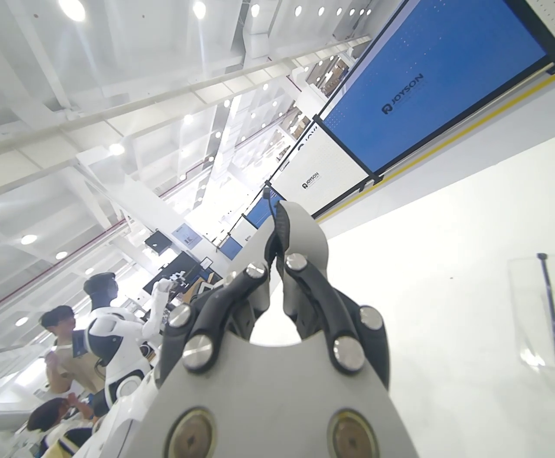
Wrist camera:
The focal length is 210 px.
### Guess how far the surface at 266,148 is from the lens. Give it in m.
The camera is 8.43 metres from the surface at 266,148.

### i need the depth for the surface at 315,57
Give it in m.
8.61 metres.

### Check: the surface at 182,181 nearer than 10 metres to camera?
Yep

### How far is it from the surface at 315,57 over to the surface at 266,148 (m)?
It comes to 4.66 metres.

